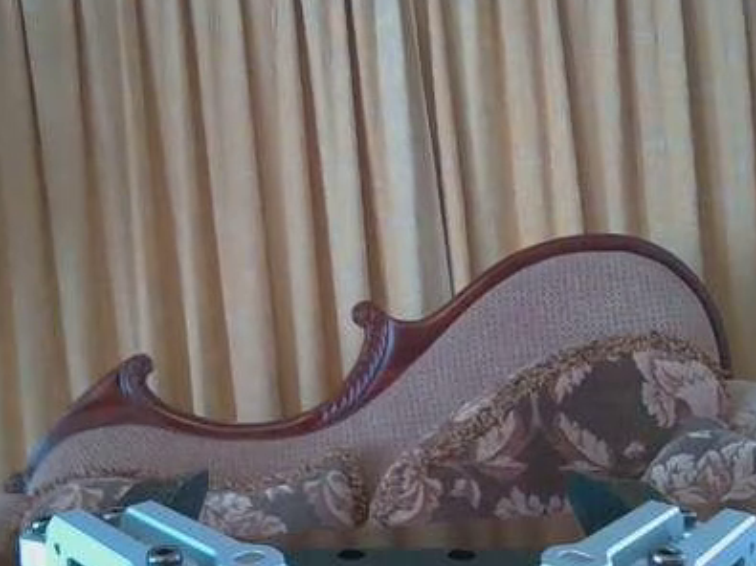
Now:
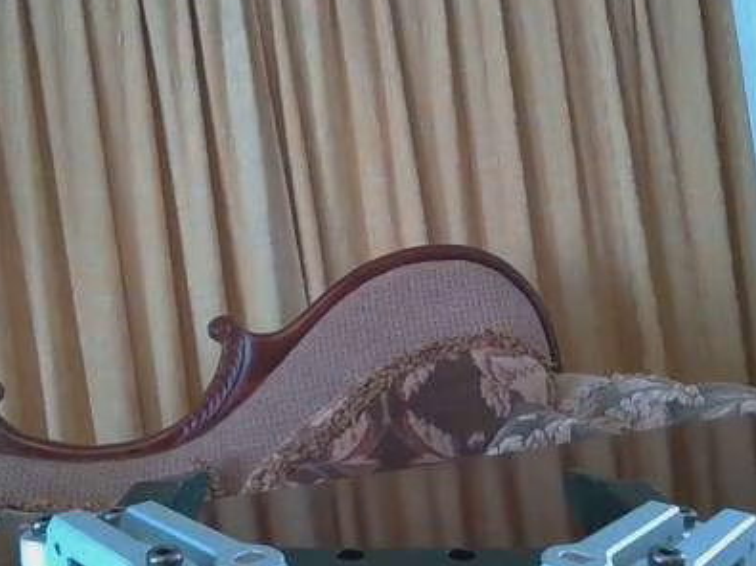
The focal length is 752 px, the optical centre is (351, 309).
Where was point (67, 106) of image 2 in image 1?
[221, 85]
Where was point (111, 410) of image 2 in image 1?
[253, 389]
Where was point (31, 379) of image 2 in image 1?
[180, 353]
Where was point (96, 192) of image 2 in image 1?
[246, 170]
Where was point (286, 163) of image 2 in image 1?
[436, 143]
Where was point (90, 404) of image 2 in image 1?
[234, 379]
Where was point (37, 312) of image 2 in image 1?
[187, 288]
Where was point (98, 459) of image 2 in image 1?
[238, 438]
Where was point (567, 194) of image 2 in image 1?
[744, 179]
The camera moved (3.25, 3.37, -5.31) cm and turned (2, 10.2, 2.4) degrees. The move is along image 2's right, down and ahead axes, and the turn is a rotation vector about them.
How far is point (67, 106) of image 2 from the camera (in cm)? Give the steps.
Match in image 1: (221, 85)
Lens distortion: small
With the camera's turn undone = (221, 85) rotated by (-2, -10.2, -2.4) degrees = (70, 112)
Shift in y = 112 - 106 = 6 px, too small to triangulate
Depth: about 226.4 cm
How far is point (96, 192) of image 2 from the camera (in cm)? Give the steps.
Match in image 1: (246, 170)
Lens distortion: small
With the camera's turn undone = (246, 170) rotated by (-2, -10.2, -2.4) degrees = (100, 199)
Shift in y = 199 - 192 = 7 px, too small to triangulate
Depth: about 226.7 cm
